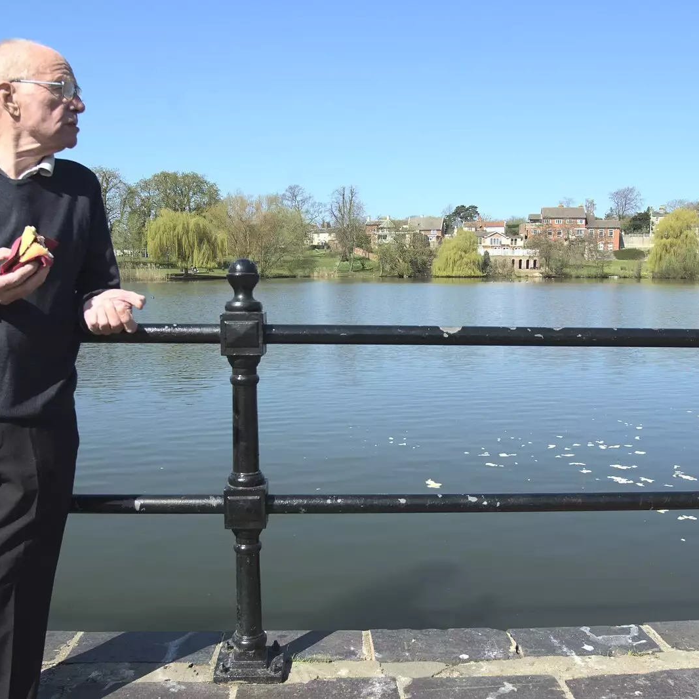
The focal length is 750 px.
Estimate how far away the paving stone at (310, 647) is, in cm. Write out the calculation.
Edges: (269, 638), (363, 637)
Actual span ≈ 29.4 cm
Apparent span = √((363 - 269)² + (638 - 637)²) = 94 px
Distance = focal length · actual span / apparent span = 750 · 29.4 / 94 = 234.6 cm
